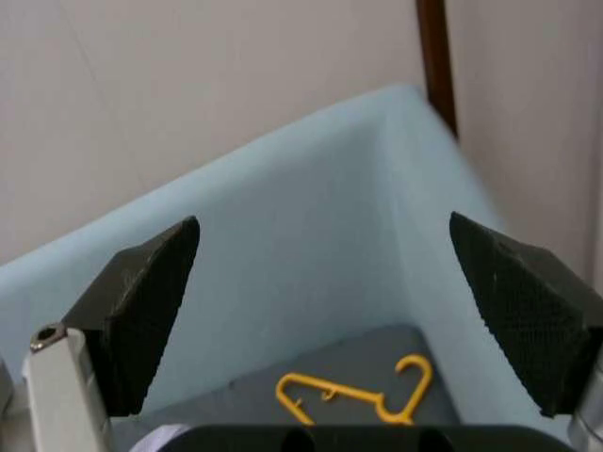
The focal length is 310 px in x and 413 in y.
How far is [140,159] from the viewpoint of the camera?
78.3 centimetres

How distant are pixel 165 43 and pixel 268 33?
0.770ft

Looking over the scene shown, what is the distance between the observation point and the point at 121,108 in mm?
743

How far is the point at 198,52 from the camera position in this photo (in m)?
0.691

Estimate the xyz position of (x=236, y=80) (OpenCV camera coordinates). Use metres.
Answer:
(-0.143, -0.255, 0.705)

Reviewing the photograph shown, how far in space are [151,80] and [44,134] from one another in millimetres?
314

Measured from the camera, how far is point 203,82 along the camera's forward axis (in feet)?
2.327

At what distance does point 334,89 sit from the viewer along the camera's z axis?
0.708 m

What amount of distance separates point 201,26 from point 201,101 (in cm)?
12.0

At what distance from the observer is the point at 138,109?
2.432 ft

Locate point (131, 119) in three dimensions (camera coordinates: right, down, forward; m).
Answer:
(-0.410, -0.201, 0.750)

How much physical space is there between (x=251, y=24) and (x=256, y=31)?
0.054 ft

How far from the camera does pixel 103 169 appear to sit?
79.6 cm

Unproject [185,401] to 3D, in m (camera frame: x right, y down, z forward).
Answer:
(-0.279, 0.321, 0.752)

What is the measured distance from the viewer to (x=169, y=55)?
697 millimetres

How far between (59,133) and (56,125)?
0.015 m

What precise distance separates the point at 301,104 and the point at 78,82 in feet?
1.755

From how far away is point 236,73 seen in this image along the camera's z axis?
2.298 ft
